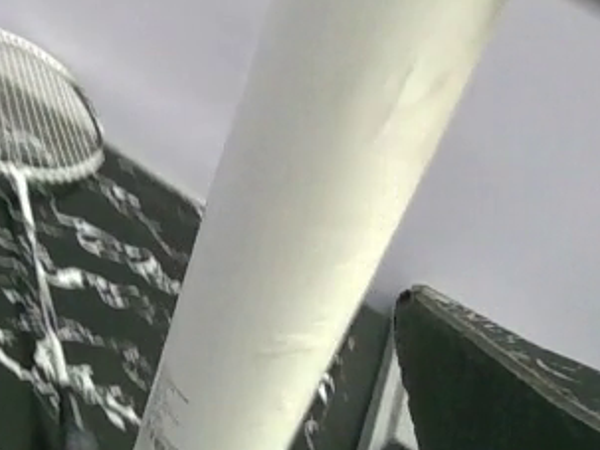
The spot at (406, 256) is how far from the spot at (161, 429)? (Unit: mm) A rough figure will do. The straight-line distance between the spot at (161, 429) and the spot at (406, 256) is 537 millimetres.
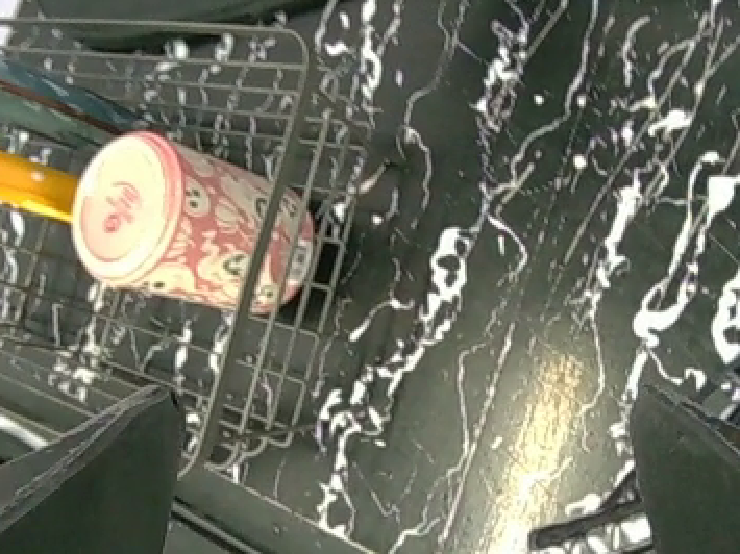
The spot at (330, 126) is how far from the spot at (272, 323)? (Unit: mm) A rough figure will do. The straight-line distance between the spot at (272, 323) and the spot at (330, 126) is 161 millimetres.
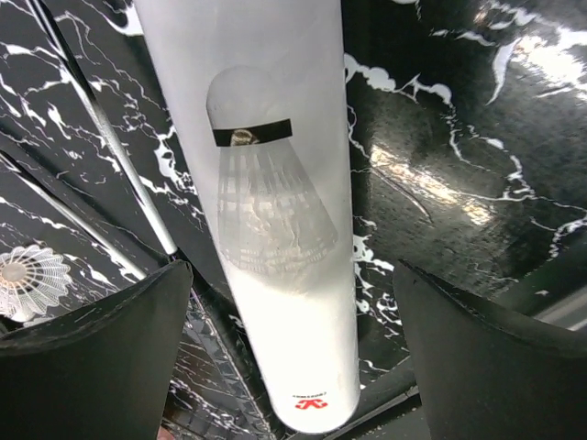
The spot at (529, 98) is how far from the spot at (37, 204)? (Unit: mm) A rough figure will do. The straight-line distance between the spot at (37, 204) and the spot at (529, 98) is 341 millimetres.
